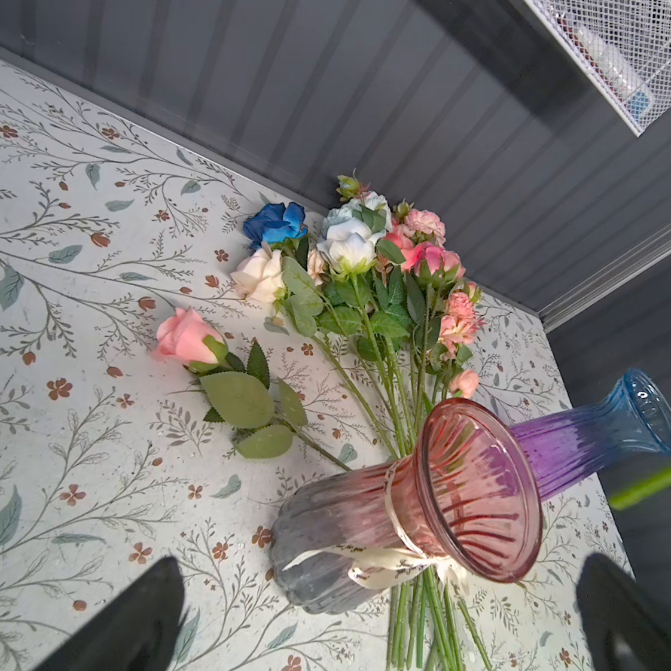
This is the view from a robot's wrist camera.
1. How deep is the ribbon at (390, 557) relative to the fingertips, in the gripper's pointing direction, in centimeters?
10.5
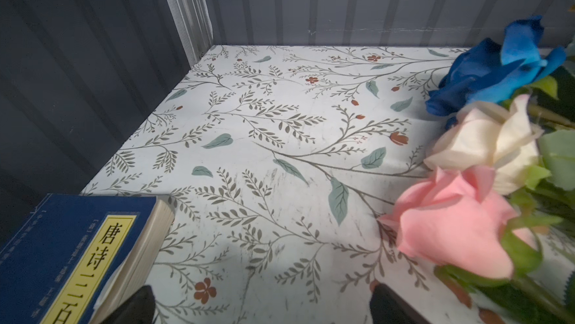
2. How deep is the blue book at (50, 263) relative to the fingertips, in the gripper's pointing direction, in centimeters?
5.1
